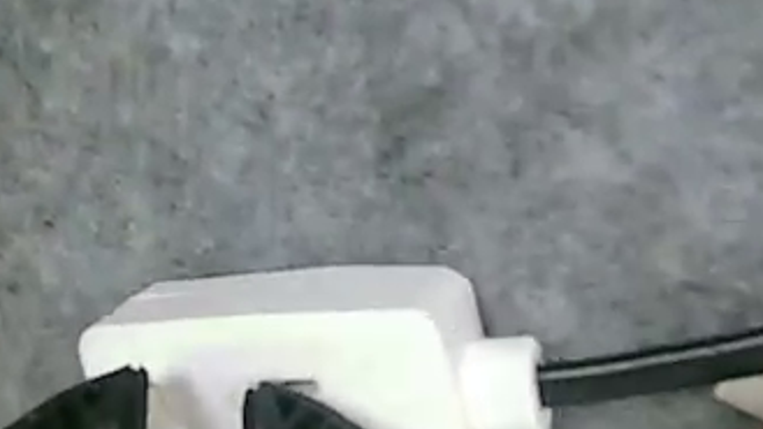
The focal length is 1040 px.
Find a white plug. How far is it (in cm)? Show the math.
Pixel: (381, 342)
Edges: (101, 321), (542, 408)
Span in pixels = sqrt((542 - 101)**2 + (408 - 321)**2) = 449 px
Actual span ~ 5.4 cm
Distance = focal length * actual span / span in pixels = 1040 * 5.4 / 449 = 12.5 cm
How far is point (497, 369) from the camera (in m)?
0.121
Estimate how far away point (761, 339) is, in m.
0.118
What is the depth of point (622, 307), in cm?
12.6
